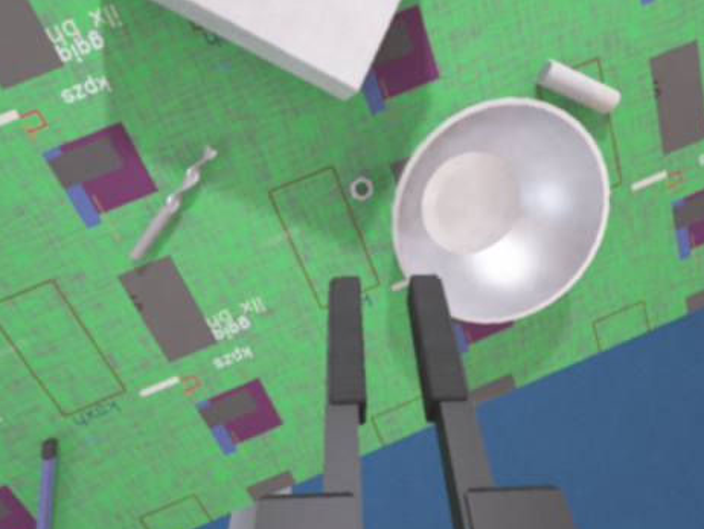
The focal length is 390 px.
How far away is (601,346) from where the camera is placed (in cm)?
30.5

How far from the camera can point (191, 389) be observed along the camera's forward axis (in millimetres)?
271

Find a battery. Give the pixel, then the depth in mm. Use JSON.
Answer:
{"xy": [576, 87], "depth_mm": 225}

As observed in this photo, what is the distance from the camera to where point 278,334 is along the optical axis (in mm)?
267

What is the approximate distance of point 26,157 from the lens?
0.212m

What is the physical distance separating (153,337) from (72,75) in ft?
0.516

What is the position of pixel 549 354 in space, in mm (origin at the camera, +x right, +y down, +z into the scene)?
(148, 66, 301)

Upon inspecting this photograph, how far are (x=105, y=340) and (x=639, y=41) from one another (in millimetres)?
383

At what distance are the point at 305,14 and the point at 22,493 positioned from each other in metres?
0.348

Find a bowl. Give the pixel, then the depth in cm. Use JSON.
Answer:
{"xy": [502, 208], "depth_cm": 25.4}

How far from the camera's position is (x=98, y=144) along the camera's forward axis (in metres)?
0.215

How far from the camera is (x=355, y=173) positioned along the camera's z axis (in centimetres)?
23.8

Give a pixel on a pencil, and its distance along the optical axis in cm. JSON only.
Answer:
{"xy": [44, 503], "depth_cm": 27.5}

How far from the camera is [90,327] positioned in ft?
0.815

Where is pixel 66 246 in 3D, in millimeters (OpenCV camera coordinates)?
(-166, -11, 231)

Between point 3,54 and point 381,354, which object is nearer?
point 3,54

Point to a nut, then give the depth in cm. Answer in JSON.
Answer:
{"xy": [368, 191], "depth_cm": 23.7}

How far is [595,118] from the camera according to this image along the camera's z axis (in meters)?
0.247

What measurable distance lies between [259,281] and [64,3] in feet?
0.588
